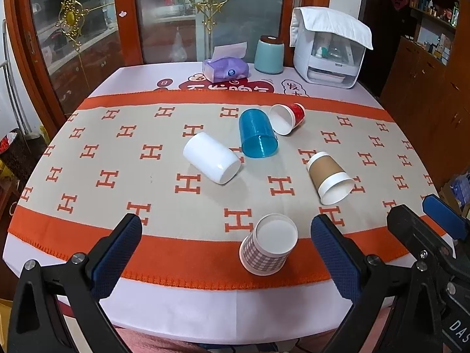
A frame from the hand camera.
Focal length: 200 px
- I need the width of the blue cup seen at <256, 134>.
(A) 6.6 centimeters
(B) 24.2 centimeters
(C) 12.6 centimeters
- A
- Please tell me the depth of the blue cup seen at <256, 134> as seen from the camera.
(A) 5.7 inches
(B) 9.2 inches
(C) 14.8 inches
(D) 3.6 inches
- C
